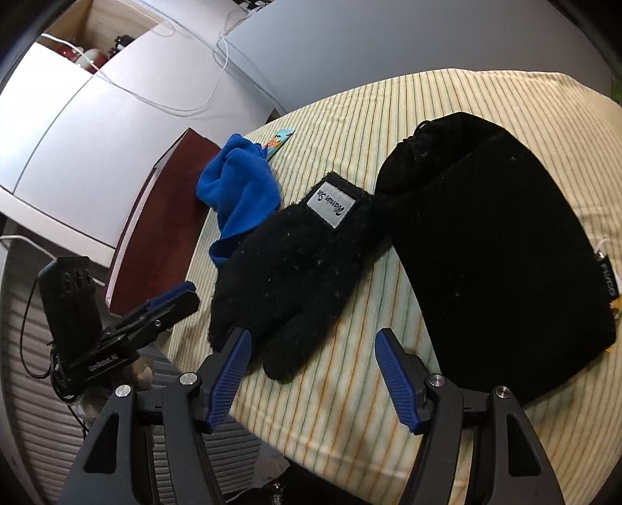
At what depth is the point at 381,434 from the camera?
10.5 centimetres

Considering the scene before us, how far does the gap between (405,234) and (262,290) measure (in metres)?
0.11

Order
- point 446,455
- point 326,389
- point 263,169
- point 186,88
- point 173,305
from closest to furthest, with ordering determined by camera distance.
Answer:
point 446,455, point 326,389, point 173,305, point 263,169, point 186,88

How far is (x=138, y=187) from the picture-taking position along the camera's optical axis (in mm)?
394

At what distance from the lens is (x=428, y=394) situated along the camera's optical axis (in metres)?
0.07

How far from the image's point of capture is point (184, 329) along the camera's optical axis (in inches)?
10.65

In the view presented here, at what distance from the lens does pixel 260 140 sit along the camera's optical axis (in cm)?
32.9

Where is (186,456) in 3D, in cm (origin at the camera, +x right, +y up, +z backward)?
(-3.2, -4.7, -4.0)

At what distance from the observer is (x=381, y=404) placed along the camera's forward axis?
0.11 metres

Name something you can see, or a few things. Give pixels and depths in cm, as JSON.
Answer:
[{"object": "blue cloth", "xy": [241, 186], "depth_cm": 24.7}, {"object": "glove", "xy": [295, 256], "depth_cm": 16.1}, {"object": "black pouch", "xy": [497, 248], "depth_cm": 7.7}, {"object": "small colourful card", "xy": [278, 140], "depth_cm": 28.7}]

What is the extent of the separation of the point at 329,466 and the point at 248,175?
0.27 m

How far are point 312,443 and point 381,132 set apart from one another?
0.826 feet

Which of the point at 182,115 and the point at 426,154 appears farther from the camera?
the point at 182,115

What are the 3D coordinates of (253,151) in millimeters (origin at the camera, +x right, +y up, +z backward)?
(-72, 145, -262)

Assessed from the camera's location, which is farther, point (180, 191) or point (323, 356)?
point (180, 191)

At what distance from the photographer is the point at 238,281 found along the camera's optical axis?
0.607 feet

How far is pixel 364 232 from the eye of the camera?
0.14m

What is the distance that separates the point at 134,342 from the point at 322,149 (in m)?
0.24
